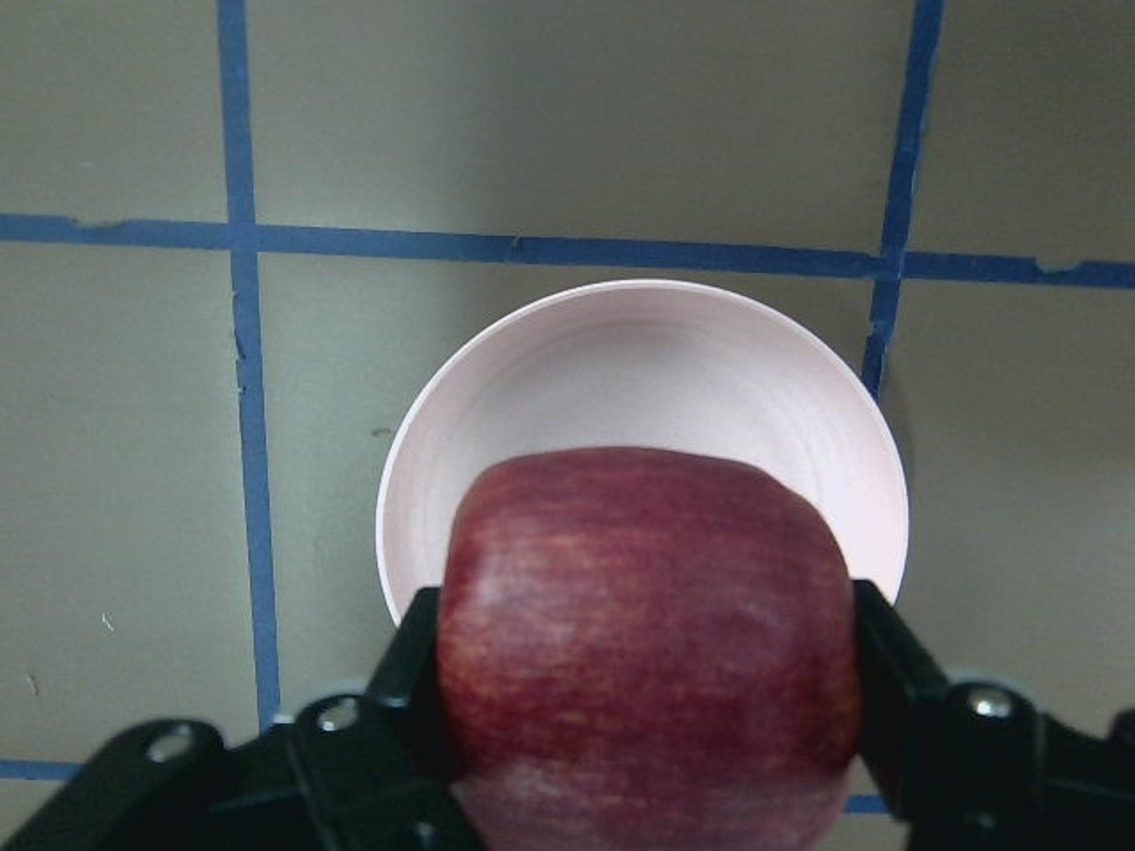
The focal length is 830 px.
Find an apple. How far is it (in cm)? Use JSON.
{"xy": [648, 678], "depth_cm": 11.8}
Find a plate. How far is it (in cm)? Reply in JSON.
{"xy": [667, 364], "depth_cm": 31.2}
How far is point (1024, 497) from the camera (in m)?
0.333
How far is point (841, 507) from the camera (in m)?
0.324
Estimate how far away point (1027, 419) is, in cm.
32.5
